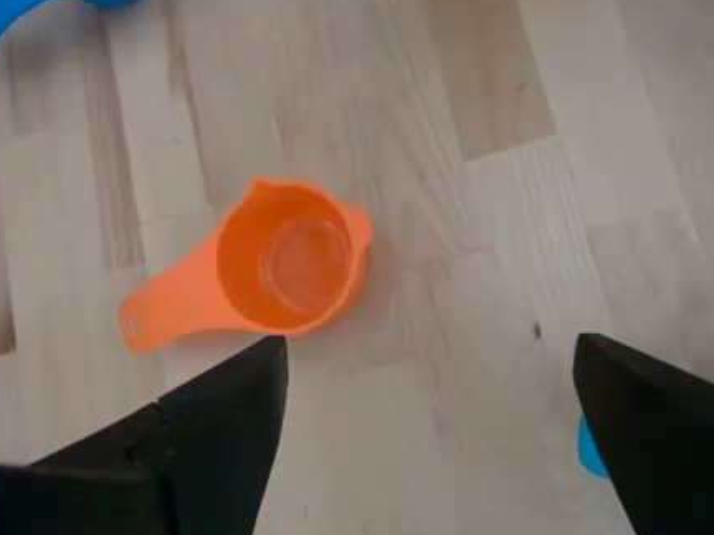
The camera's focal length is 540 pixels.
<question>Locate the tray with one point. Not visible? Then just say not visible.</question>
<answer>not visible</answer>
<question>Does this frame include the orange cup? (Y/N)</question>
<answer>Y</answer>
<question>Please tell me the depth of the spot at pixel column 590, row 248 as seen from the camera. Answer in cm.</question>
<answer>Approximately 25.2 cm</answer>
